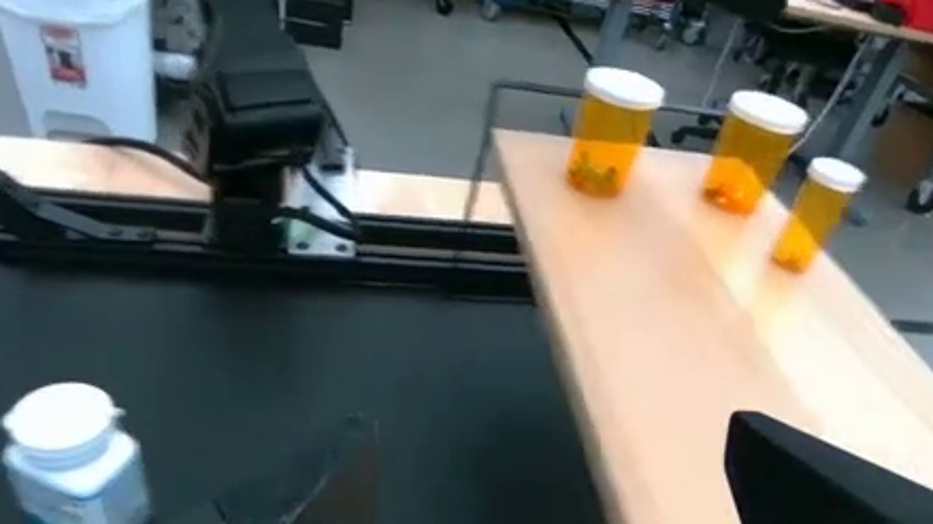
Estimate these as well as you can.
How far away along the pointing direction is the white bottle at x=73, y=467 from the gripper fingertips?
Roughly 165 millimeters.
